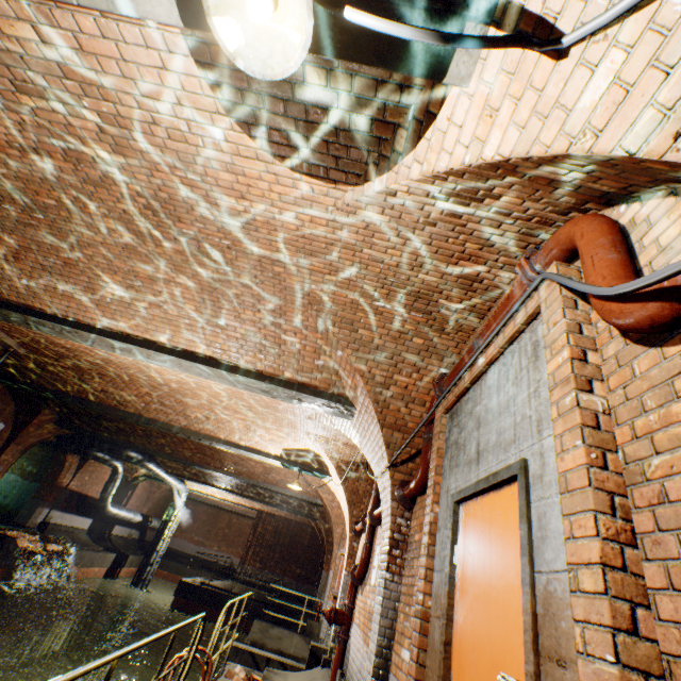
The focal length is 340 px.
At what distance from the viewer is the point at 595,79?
1347mm

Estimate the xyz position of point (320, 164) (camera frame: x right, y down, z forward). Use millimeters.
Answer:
(-158, -1411, 2729)

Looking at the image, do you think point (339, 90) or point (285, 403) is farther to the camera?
point (285, 403)

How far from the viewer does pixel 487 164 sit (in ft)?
6.44

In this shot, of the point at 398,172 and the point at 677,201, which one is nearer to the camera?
the point at 677,201

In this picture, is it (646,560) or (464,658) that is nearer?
(646,560)

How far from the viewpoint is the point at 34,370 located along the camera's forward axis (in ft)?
32.2

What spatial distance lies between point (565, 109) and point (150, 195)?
373 centimetres

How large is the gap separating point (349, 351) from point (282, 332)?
1041 millimetres

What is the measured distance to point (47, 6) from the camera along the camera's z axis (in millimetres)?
2186

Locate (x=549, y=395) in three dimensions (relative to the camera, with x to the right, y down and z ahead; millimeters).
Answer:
(1178, 309, 1918)

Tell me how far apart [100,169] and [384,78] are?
10.2 ft

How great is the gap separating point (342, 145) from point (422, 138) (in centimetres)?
63

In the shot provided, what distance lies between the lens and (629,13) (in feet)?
3.94

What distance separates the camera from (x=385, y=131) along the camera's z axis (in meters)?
2.33

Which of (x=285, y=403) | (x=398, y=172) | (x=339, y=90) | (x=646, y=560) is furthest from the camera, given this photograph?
(x=285, y=403)

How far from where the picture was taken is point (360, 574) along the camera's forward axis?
6664 millimetres

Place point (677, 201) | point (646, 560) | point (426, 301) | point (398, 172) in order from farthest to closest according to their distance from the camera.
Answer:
1. point (426, 301)
2. point (398, 172)
3. point (677, 201)
4. point (646, 560)

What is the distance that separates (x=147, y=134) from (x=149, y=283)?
8.01 ft

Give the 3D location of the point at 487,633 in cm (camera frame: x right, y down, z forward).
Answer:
(90, 179, 207)

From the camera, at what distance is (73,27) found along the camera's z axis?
226 cm

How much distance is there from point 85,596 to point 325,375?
2277cm

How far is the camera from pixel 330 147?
2.56 m
